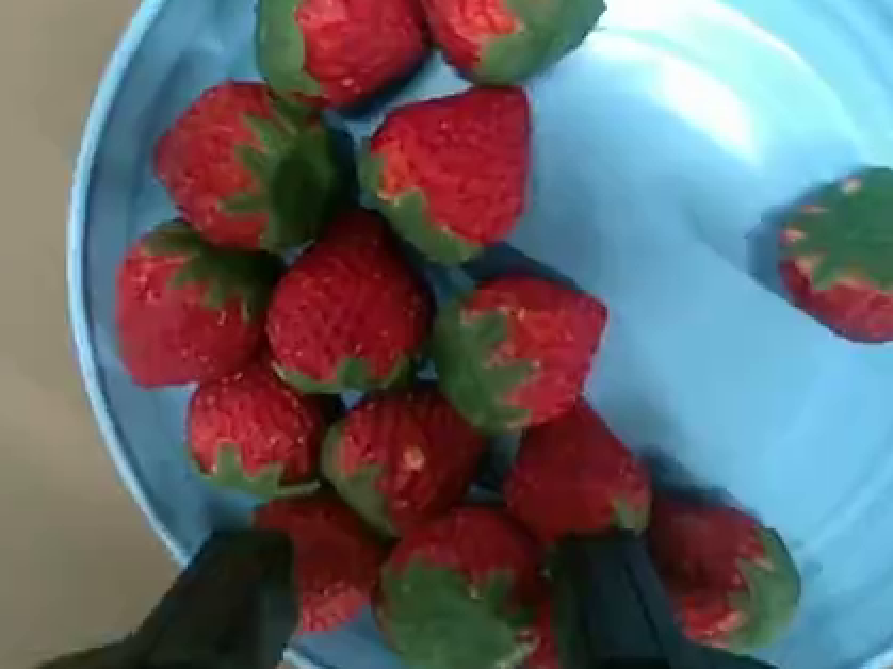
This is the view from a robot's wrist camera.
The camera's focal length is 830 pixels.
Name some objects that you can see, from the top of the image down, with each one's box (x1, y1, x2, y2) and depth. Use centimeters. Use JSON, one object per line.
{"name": "red strawberry", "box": [153, 81, 339, 251], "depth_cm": 14.5}
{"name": "red strawberry", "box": [358, 87, 531, 264], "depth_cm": 14.5}
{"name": "red strawberry", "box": [266, 209, 433, 392], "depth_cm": 15.6}
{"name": "red strawberry", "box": [115, 219, 279, 386], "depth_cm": 15.6}
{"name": "red strawberry", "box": [433, 275, 607, 433], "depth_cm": 15.0}
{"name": "red strawberry", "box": [188, 358, 328, 499], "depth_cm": 16.6}
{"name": "red strawberry", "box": [322, 386, 484, 535], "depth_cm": 16.3}
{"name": "red strawberry", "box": [503, 401, 652, 543], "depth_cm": 16.4}
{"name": "red strawberry", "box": [254, 494, 386, 633], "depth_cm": 17.2}
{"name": "red strawberry", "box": [648, 496, 801, 650], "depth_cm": 16.8}

